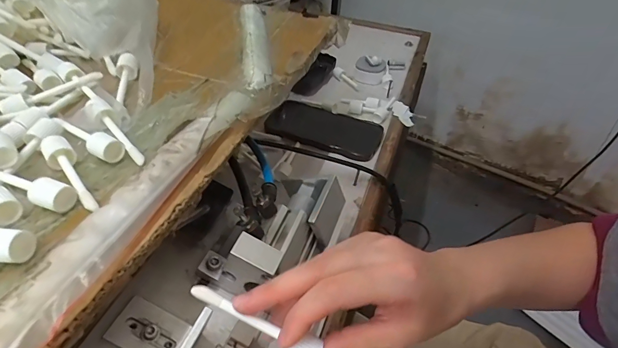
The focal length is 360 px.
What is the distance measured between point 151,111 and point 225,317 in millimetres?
188

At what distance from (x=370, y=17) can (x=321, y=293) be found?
69.65 inches

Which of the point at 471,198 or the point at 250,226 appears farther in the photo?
the point at 471,198

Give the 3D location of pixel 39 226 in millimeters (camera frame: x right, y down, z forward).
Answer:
(-168, 33, 227)

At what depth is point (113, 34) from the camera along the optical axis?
32.2cm

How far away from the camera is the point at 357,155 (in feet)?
1.63

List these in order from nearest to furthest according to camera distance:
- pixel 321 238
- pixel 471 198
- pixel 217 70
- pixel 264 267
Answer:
1. pixel 264 267
2. pixel 321 238
3. pixel 217 70
4. pixel 471 198

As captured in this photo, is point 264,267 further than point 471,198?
No

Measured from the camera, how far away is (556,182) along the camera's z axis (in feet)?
4.30

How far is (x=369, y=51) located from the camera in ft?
2.91

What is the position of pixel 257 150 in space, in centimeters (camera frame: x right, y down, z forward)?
(-5.2, -2.4, 36.8)

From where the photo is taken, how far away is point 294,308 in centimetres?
20.2

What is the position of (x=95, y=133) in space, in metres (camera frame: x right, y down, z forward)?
(-0.164, -0.031, 0.279)

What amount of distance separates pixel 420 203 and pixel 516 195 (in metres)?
0.46

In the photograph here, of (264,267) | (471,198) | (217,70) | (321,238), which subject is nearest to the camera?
(264,267)

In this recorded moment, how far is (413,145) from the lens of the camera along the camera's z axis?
1.65m

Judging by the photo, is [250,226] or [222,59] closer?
[250,226]

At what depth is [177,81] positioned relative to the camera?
0.35m

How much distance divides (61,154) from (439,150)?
1.51m

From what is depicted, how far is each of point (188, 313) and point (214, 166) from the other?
0.405 ft

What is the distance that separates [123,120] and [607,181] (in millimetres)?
1435

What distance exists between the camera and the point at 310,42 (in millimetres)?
400

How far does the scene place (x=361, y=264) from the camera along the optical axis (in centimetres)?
20.6
